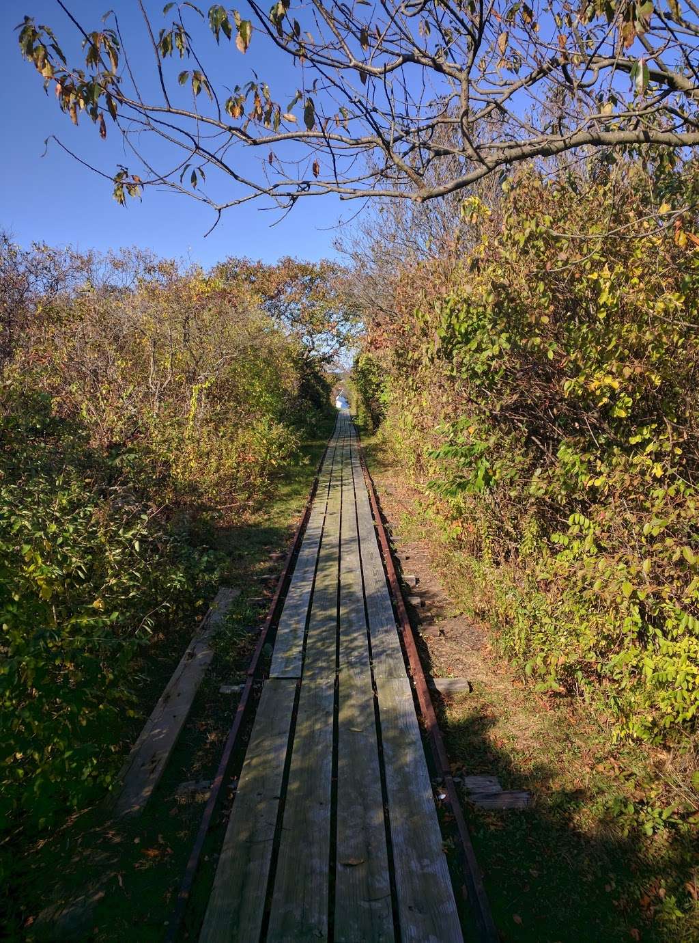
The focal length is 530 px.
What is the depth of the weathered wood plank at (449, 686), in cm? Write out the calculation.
Opposite edges: (431, 686), (470, 686)
Real span ≈ 36.3 cm
Span in pixels = 470 − 431 = 39 px
Depth = focal length × real span / span in pixels = 530 × 36.3 / 39 = 493.3 cm
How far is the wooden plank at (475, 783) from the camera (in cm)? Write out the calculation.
Opposite edges: (454, 780), (498, 780)
Real span ≈ 30.6 cm
Span in pixels = 498 − 454 = 44 px
Depth = focal length × real span / span in pixels = 530 × 30.6 / 44 = 368.6 cm
